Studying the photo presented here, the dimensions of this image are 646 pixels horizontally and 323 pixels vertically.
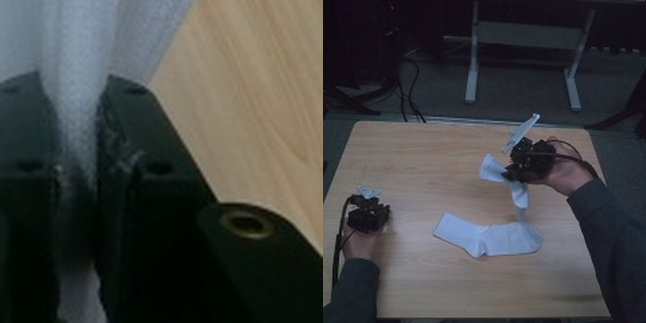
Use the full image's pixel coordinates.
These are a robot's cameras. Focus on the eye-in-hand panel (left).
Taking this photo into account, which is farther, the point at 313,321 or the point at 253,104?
the point at 253,104

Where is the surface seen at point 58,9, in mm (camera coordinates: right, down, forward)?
(-17, -26, 105)

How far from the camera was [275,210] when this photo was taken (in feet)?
1.127

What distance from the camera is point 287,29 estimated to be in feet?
1.174

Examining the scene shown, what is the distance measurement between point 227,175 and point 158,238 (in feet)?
0.840

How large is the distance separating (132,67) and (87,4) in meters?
0.030

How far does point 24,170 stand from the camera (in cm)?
7.9

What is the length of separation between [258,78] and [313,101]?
3.2 cm

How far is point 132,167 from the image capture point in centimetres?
8.2

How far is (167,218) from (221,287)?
1.3 centimetres

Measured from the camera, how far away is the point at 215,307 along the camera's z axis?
0.234 ft

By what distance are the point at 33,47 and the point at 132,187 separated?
48mm

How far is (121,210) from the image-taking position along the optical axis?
0.082 m

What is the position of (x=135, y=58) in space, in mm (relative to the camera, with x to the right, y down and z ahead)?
(-5, -21, 129)

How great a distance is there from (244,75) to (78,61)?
250mm

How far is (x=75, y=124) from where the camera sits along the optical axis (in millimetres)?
102

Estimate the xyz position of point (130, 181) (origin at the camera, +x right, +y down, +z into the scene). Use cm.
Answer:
(-0.4, 0.2, 8.1)

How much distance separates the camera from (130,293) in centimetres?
8.3

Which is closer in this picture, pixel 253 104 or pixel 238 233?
pixel 238 233

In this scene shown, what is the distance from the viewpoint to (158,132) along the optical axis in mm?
90
